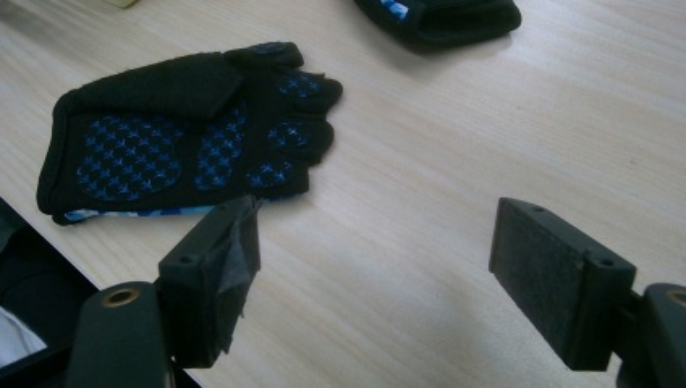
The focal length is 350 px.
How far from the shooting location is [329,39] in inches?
7.35

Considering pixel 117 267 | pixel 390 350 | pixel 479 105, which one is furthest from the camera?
pixel 479 105

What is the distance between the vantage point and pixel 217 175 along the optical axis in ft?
0.463

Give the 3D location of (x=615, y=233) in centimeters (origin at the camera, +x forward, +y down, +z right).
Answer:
(12.6, 1.4, 9.9)

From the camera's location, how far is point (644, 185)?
0.134 meters

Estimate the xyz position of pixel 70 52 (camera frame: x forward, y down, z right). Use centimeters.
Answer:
(19.8, -8.0, -15.4)

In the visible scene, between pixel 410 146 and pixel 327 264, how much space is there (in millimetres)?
62

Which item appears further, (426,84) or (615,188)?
(426,84)

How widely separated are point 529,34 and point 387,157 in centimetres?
10.5

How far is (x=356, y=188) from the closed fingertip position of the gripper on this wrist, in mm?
32

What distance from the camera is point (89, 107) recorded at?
0.158 metres

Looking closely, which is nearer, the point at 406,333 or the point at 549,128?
the point at 406,333

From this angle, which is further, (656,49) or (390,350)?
(656,49)

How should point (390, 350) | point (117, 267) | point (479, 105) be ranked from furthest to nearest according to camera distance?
point (479, 105) > point (117, 267) > point (390, 350)

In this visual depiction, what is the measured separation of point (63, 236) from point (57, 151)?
0.124 ft

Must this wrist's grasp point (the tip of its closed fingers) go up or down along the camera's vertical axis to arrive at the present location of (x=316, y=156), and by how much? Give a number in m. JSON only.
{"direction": "up", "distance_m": 0.023}

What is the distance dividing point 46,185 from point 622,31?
275 mm

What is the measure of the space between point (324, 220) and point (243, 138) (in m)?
0.050

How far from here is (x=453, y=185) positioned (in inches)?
5.53

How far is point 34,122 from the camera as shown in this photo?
0.175 m

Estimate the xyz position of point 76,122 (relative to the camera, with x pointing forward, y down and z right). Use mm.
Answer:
(157, -32, -119)

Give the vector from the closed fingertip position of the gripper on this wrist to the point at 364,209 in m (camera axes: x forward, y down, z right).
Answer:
(0.026, 0.000, 0.000)

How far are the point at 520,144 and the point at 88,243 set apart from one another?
0.182 m

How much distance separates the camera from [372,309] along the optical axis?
4.73 inches

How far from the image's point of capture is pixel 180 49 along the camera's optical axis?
19.2cm

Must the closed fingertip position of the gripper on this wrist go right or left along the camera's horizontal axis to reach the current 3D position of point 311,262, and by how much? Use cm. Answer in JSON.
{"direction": "left", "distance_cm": 2.0}

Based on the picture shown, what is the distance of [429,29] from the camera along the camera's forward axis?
0.159 meters
